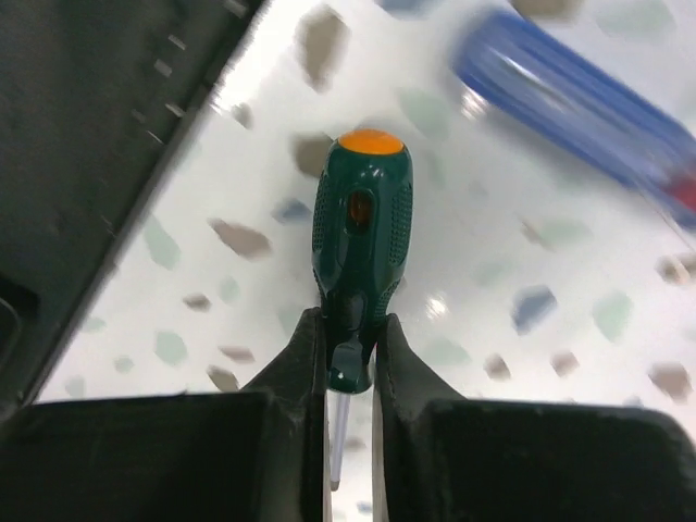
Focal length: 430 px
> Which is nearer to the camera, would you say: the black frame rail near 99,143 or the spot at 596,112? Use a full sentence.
Depth-wise, of the black frame rail near 99,143 and the spot at 596,112, the nearer is the spot at 596,112.
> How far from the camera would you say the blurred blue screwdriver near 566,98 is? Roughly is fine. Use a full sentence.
The camera sees the blurred blue screwdriver near 566,98 at a depth of 10cm.
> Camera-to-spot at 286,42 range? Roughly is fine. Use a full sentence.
In this image, the depth of the spot at 286,42 is roughly 11cm.
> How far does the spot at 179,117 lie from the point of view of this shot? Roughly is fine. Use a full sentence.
The distance from the camera to the spot at 179,117 comes out to 13cm.
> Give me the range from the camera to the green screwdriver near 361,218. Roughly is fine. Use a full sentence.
In camera coordinates, the green screwdriver near 361,218 has a depth of 11cm.
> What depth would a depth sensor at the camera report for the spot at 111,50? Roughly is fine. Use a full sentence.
Along the camera's viewing axis, the spot at 111,50 is 12cm out.
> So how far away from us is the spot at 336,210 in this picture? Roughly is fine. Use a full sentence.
Along the camera's viewing axis, the spot at 336,210 is 11cm out.
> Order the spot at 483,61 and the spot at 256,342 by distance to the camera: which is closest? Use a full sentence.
When the spot at 483,61 and the spot at 256,342 are compared by distance to the camera, the closer is the spot at 483,61.
